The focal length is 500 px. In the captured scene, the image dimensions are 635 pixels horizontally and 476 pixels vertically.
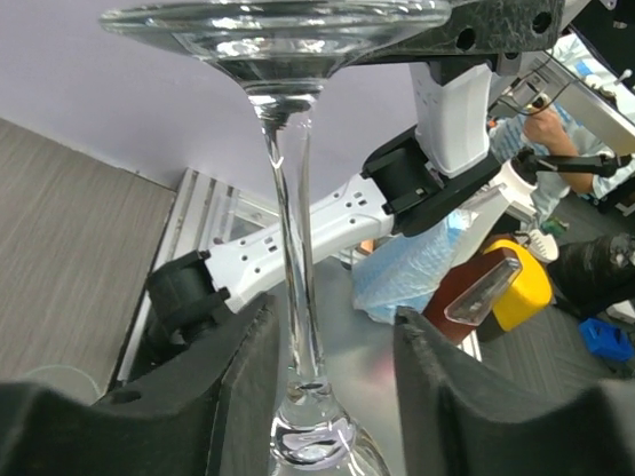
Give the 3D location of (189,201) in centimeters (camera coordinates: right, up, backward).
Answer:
(-19.0, 5.3, -75.5)

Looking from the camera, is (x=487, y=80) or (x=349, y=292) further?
(x=349, y=292)

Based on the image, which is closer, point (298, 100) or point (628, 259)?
point (298, 100)

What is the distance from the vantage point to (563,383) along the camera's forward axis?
2443 millimetres

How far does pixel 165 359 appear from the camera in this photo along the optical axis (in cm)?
55.3

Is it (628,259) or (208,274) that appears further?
(628,259)

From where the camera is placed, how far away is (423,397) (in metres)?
0.085

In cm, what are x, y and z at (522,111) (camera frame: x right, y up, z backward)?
(36.6, 22.5, -86.4)

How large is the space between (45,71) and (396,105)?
0.476 meters

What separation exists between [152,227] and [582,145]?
3.963 feet

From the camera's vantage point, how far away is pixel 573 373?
255.7 centimetres

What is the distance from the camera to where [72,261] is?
1.976 feet

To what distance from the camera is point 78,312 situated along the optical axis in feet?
1.865

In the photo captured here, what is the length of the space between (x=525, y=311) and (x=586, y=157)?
1.021 m

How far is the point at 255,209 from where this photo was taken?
32.34 inches

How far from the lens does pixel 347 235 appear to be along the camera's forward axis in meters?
0.510

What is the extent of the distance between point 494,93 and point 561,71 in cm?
26.9
